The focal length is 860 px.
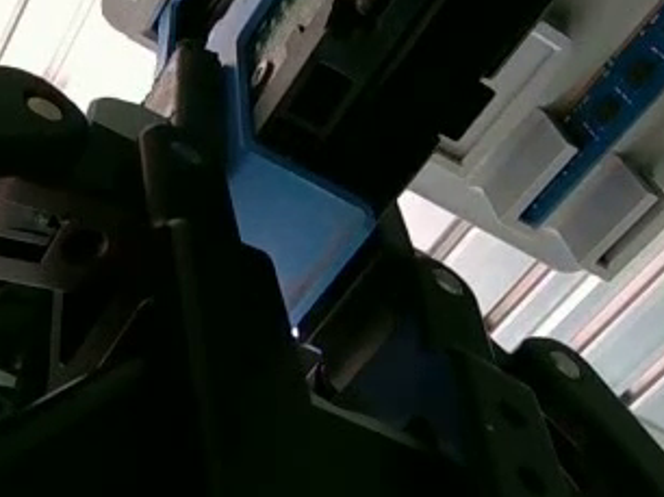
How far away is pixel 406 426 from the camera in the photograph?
10.7 cm

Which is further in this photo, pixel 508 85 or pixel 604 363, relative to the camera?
pixel 604 363

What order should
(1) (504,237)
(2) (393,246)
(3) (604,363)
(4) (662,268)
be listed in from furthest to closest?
(3) (604,363) → (4) (662,268) → (1) (504,237) → (2) (393,246)

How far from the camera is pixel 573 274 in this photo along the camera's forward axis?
35.3cm

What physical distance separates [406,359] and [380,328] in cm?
1.2

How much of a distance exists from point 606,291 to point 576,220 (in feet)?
0.166

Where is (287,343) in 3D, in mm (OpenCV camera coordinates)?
(-5, 9, 87)

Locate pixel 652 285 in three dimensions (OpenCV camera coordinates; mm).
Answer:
(125, 14, 362)

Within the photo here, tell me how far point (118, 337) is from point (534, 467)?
0.046 m

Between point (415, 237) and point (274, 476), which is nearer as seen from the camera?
point (274, 476)

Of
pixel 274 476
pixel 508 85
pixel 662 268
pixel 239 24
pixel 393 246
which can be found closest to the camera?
pixel 274 476

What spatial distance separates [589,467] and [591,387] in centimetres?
1.4

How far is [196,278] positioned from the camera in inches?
3.40

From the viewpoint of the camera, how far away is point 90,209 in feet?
0.338

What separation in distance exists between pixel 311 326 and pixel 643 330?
0.270m

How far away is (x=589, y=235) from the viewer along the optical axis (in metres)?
0.316

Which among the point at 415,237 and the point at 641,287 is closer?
the point at 415,237

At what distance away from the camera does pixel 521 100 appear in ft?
0.954

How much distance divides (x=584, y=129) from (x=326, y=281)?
7.31 inches

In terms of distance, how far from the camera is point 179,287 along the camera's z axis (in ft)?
0.278

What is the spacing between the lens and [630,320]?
37.1cm

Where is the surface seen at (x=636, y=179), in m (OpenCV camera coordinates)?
(0.102, -0.024, 0.308)

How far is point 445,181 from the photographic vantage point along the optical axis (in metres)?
0.314
